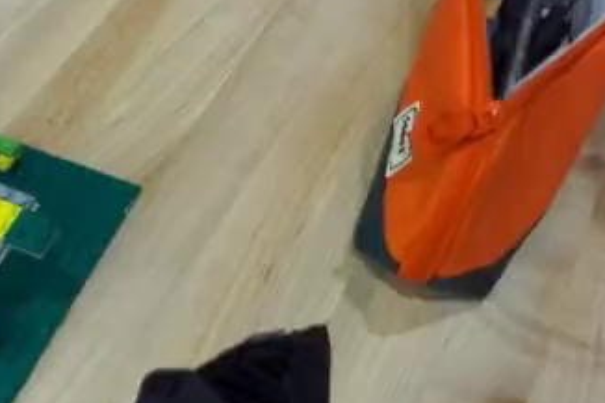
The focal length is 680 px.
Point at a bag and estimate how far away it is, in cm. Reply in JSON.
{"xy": [489, 156], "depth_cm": 28.8}
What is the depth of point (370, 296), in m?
0.35
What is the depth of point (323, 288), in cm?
35.1
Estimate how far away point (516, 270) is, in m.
0.36
